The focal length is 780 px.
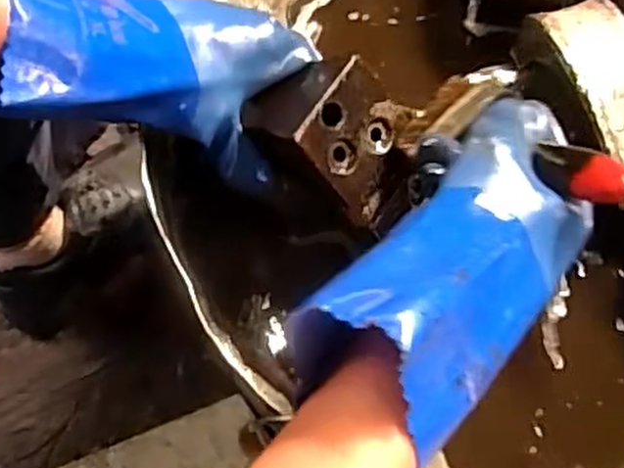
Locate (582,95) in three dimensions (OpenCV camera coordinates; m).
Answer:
(0.184, -0.094, 0.531)

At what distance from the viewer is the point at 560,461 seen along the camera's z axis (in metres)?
0.511

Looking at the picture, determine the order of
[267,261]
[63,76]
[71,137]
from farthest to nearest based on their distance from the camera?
[71,137], [267,261], [63,76]

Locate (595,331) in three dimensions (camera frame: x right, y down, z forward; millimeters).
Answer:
(197, 68, 544)

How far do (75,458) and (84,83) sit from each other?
0.519m

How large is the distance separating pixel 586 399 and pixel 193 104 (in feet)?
1.064

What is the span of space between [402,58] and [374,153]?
149mm

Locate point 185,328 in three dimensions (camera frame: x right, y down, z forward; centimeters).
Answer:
(-14.0, 10.4, 86.3)

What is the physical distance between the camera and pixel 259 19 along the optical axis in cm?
51.4

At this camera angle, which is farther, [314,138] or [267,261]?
[267,261]

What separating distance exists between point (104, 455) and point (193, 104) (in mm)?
481

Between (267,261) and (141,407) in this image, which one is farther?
(141,407)

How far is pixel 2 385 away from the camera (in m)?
0.868

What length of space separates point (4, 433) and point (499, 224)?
2.222 ft

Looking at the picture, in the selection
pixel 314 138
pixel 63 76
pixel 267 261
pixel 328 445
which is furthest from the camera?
pixel 267 261

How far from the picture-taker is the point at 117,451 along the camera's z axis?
0.819 m

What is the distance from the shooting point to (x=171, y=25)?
48.3cm

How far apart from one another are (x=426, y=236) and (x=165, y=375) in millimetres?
560

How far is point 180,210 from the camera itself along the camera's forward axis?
59.6 centimetres

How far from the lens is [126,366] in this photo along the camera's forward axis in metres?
0.863

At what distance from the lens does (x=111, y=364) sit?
86.7 cm

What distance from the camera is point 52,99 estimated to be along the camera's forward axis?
0.422 meters

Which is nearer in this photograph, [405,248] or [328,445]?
[328,445]
